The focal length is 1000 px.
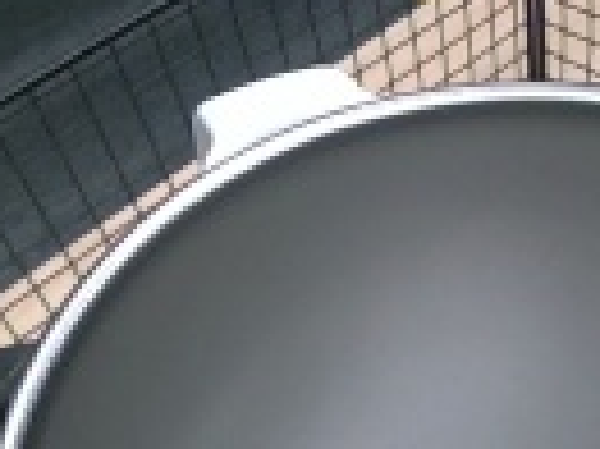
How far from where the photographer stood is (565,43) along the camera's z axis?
52.1 cm

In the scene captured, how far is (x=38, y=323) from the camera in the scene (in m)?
0.440

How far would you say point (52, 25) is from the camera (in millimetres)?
1810

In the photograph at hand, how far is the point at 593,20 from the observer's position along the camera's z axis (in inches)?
20.75

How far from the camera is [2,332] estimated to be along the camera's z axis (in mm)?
439

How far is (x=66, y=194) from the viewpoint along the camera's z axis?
146.3 cm

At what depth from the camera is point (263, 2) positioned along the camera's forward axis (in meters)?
1.684

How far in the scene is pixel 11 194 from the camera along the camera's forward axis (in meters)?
1.524
